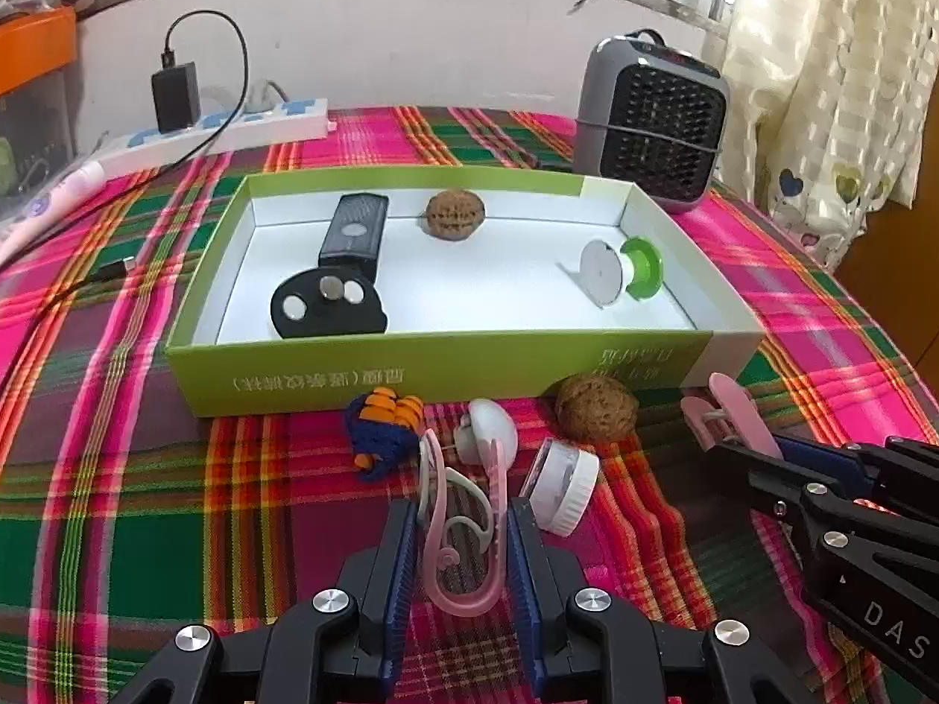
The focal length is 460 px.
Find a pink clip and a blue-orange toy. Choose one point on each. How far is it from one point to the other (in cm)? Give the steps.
Pink clip: pixel (726, 422), depth ≈ 15.2 cm
Blue-orange toy: pixel (382, 422), depth ≈ 14.1 cm
Difference in the image plane ≈ 12.5 cm
Depth difference = 15.2 - 14.1 = 1.1 cm
Distance = sqrt(difference in the image plane^2 + depth difference^2) = sqrt(12.5^2 + 1.1^2) = 12.5 cm
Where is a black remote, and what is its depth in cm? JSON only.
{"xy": [357, 223], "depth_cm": 20.5}
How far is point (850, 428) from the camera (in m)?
0.187
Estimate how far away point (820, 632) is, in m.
0.115
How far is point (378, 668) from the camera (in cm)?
6.6
